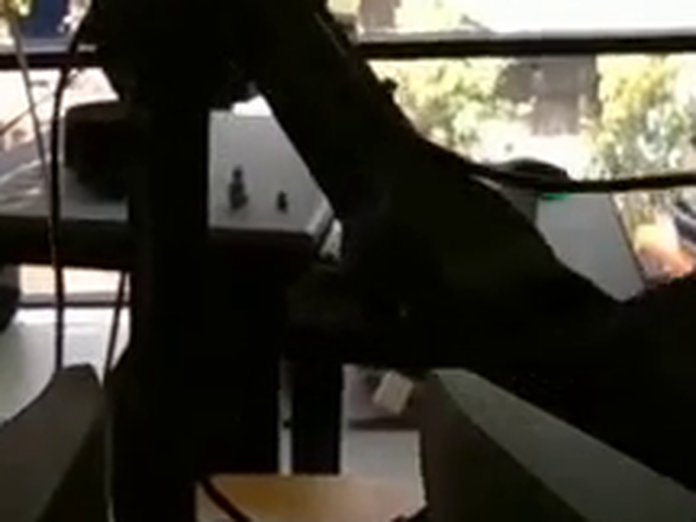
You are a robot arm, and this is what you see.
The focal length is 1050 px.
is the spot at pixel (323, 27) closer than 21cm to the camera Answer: nope
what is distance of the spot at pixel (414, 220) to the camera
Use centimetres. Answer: Roughly 43.0cm from the viewpoint.
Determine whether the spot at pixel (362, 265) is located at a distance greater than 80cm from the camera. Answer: nope
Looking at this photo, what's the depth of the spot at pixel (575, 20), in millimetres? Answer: I'd say 3389mm.
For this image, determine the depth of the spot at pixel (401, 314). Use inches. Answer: 16.6in or so.
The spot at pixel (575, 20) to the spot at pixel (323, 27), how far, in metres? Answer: I'd say 3.037m.
